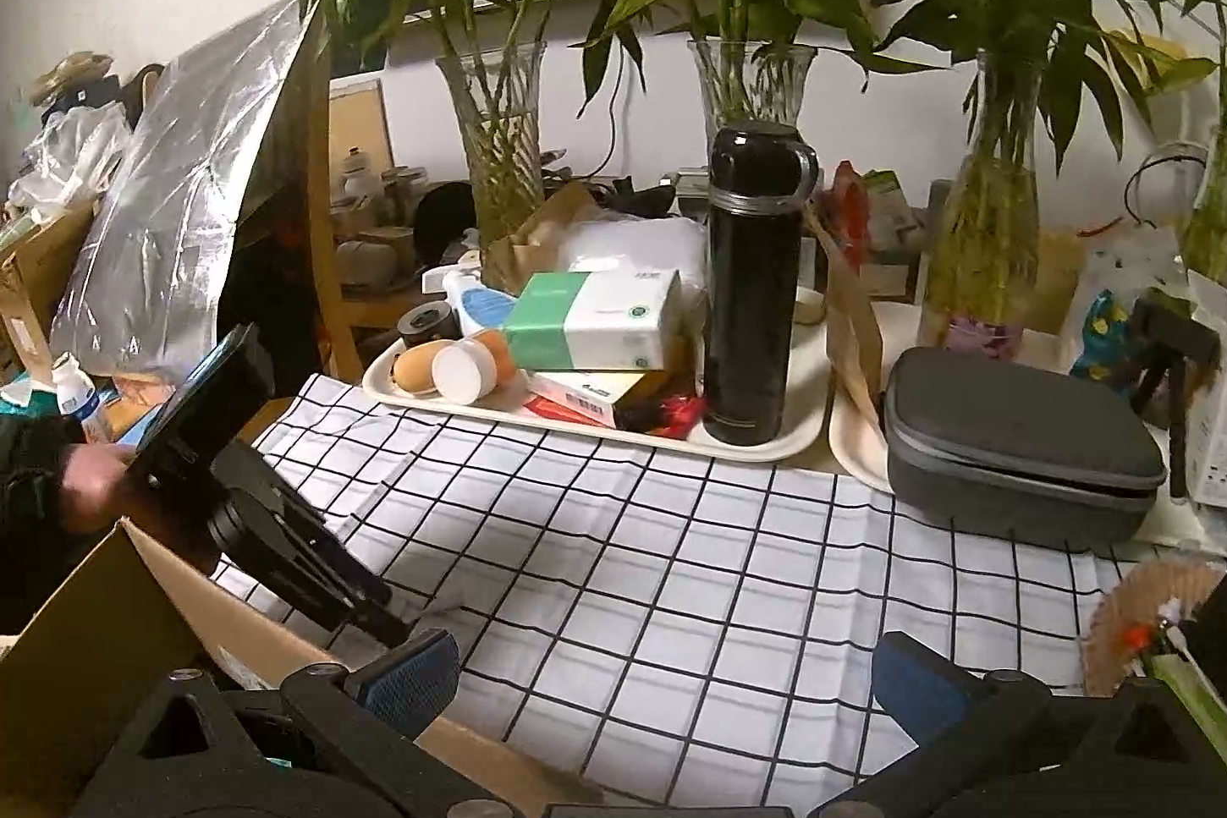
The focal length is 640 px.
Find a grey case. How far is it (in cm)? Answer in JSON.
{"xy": [1026, 454], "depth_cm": 35.7}
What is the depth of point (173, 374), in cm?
58.9
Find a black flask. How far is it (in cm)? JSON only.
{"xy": [763, 172], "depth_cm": 35.4}
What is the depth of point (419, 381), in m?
0.539
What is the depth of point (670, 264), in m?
0.545
